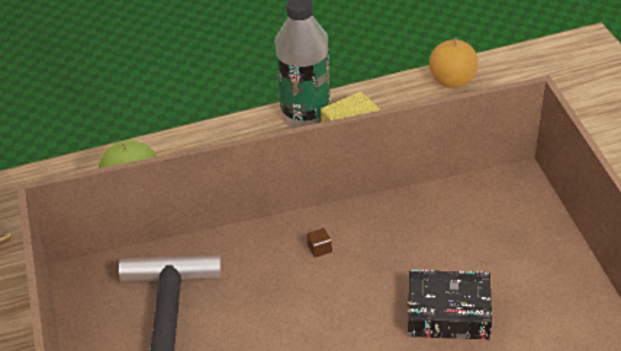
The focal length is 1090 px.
Given the spot at pixel (211, 250) and the spot at pixel (34, 270), return the one closer to the camera.
A) the spot at pixel (211, 250)
B) the spot at pixel (34, 270)
=> B) the spot at pixel (34, 270)
How far into the scene is the cube @ (319, 242), counting from the camera?
A) 4.0ft
B) 7.8ft
=> A) 4.0ft
What's the additional depth of the spot at pixel (176, 108) compared with the spot at pixel (440, 168)?
A) 5.2ft
B) 3.4ft
=> A) 5.2ft
Say how far the hammer @ (163, 344) is from the cube @ (319, 242).
A) 1.5ft
B) 0.3ft
C) 0.7ft
=> C) 0.7ft
Tell me the distance from the viewpoint to the hammer @ (163, 344).
A) 2.1ft
B) 3.6ft
=> B) 3.6ft
From the camera, how far is the spot at pixel (572, 192)?
A) 4.0ft
B) 2.8ft
=> A) 4.0ft
